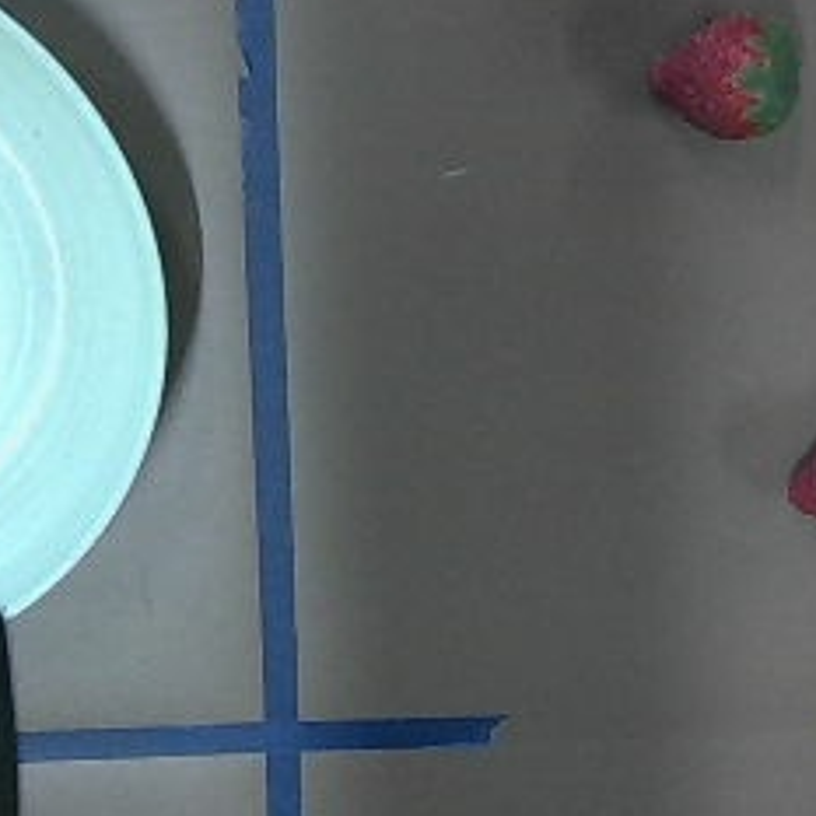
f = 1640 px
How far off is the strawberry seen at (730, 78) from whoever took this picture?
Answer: 16.0 in
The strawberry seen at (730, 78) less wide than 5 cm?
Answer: Yes
